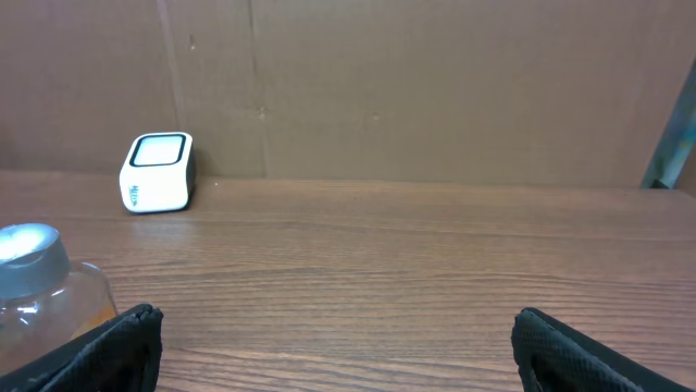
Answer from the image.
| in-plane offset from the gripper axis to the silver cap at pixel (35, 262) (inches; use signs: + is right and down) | -6, 1 |
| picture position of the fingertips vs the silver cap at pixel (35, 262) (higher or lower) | lower |
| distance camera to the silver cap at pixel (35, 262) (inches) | 6 |
